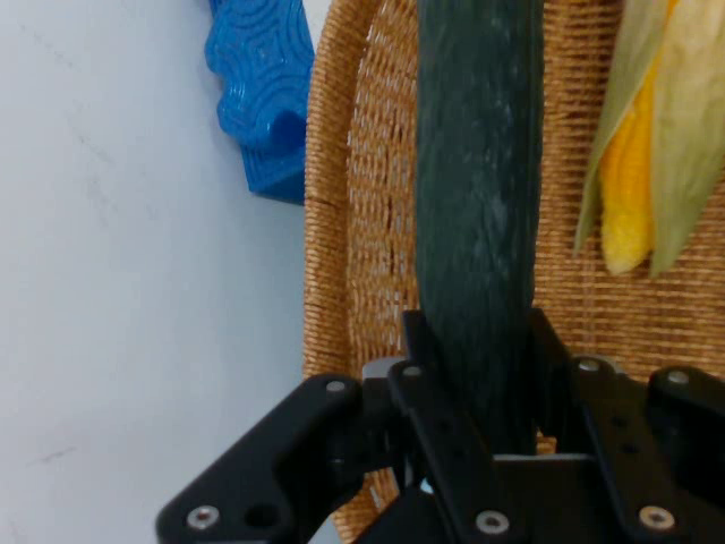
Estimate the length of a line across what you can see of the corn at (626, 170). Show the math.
Physical span ≈ 1.9 cm
Opposite edges: (599, 170), (650, 170)
Apparent span = 650 − 599 = 51 px
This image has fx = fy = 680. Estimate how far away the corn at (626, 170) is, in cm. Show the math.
Distance from the camera = focal length × physical span / apparent span = 680 × 1.9 / 51 = 25.3 cm
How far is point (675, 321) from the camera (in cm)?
27.9
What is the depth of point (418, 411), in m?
0.125
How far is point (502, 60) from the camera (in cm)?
15.3
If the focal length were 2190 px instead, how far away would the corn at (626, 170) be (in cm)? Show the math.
Distance from the camera = focal length × physical span / apparent span = 2190 × 1.9 / 51 = 81.6 cm
